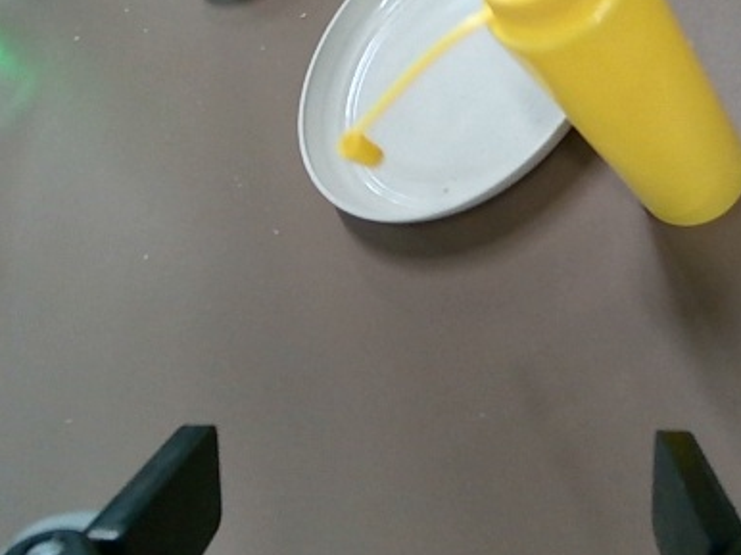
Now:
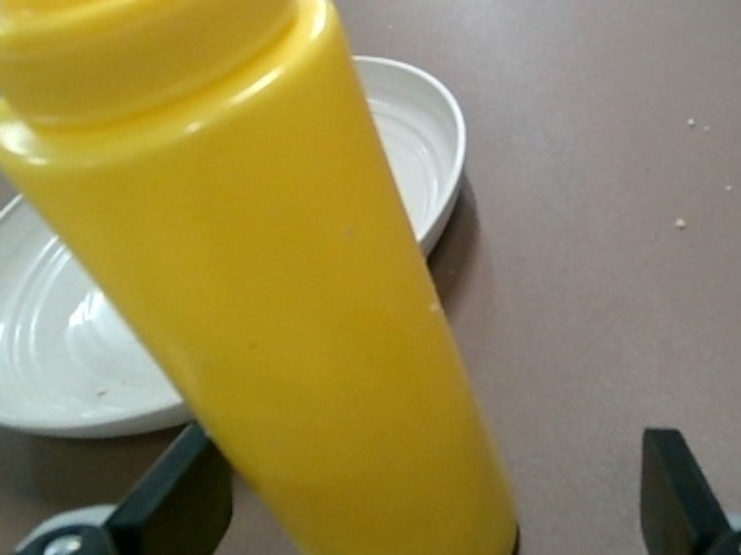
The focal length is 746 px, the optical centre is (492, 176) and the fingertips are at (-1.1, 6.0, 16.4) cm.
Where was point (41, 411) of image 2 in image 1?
[419, 209]
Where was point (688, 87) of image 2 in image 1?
out of view
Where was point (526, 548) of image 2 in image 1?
out of view
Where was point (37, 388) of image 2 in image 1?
[403, 199]
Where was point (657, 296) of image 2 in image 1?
out of view
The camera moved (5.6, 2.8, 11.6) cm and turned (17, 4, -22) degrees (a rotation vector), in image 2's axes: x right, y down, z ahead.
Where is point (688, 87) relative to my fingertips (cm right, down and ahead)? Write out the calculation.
Same point in image 1: out of view, so can't triangulate
Estimated depth ≈ 31.0 cm
Right of the camera = (x - centre x) * depth / focal length = (688 - 492) * 31.0 / 746 = 8.1 cm
Down from the camera = (y - centre y) * depth / focal length = (87 - 176) * 31.0 / 746 = -3.7 cm
From the fingertips = (right, down, depth) - fingertips = (8.1, -3.7, 31.0) - (-1.1, 6.0, 16.4) = (9.2, -9.7, 14.6) cm
Between the fingers? no
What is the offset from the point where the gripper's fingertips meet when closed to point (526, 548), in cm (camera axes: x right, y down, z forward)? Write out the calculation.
Same point in image 1: out of view, so can't triangulate
Estimated depth ≈ 17.3 cm
Right of the camera = (x - centre x) * depth / focal length = (526 - 492) * 17.3 / 746 = 0.8 cm
Down from the camera = (y - centre y) * depth / focal length = (548 - 176) * 17.3 / 746 = 8.6 cm
From the fingertips = (right, down, depth) - fingertips = (0.8, 8.6, 17.3) - (-1.1, 6.0, 16.4) = (1.9, 2.6, 0.9) cm
Between the fingers? no
